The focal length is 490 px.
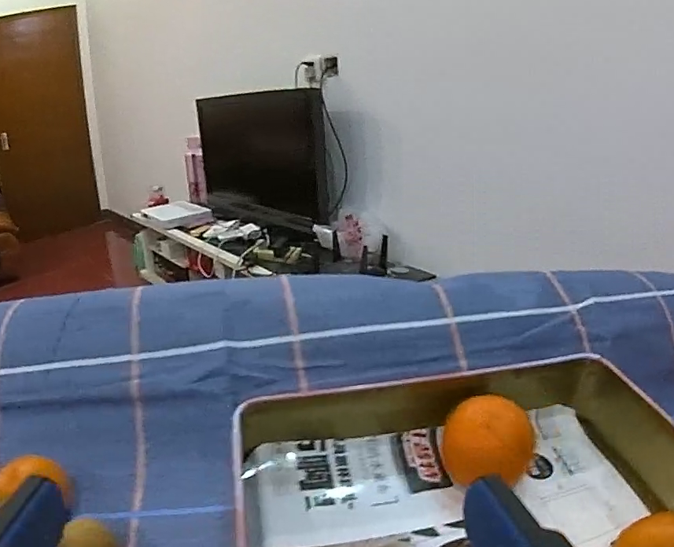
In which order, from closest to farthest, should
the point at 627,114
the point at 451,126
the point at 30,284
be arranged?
the point at 627,114, the point at 451,126, the point at 30,284

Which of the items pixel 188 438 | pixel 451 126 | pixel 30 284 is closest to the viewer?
pixel 188 438

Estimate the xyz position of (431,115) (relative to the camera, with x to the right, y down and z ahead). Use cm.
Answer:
(27.6, -45.0, 130.6)

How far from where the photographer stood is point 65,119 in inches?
143.96

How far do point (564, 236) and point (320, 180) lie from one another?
783 mm

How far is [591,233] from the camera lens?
102.5 cm

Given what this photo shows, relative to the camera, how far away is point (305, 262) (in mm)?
1435

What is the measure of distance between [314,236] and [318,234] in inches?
1.19

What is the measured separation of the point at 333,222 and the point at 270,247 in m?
0.246

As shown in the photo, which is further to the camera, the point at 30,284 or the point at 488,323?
the point at 30,284

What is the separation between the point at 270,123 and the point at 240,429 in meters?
1.574

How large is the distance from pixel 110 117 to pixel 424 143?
3.134 meters

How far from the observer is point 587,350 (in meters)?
0.274

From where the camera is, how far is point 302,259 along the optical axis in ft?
4.761

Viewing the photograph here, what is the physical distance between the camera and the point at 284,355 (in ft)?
0.833

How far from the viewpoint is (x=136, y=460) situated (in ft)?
0.710

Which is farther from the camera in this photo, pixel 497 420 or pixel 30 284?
pixel 30 284

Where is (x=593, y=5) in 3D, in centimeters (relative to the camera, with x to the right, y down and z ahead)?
(59.6, -61.9, 85.2)

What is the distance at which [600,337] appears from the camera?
27.8cm

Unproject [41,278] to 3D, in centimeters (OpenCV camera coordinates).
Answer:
(-196.1, -1.8, 279.2)

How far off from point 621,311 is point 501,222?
0.971 m

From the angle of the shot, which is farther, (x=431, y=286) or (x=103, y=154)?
(x=103, y=154)

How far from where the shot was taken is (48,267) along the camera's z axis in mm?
3002
